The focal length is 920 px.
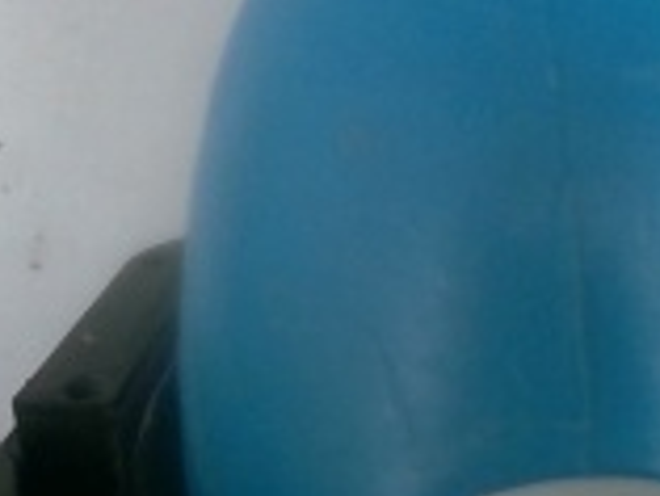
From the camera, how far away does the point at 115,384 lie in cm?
7.6

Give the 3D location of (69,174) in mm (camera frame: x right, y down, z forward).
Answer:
(-63, -18, 228)

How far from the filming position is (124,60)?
0.711ft

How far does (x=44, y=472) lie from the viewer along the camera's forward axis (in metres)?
0.076

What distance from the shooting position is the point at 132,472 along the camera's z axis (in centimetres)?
7.6

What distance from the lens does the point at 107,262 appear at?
235mm

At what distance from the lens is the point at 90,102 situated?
22.1cm

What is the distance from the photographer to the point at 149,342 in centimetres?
8.2

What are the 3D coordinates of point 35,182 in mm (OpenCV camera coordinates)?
(-72, -16, 230)

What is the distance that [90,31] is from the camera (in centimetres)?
21.5

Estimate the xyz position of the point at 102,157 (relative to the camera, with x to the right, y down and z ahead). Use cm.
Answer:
(-5.4, -2.2, 22.5)

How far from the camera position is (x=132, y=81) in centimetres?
21.8
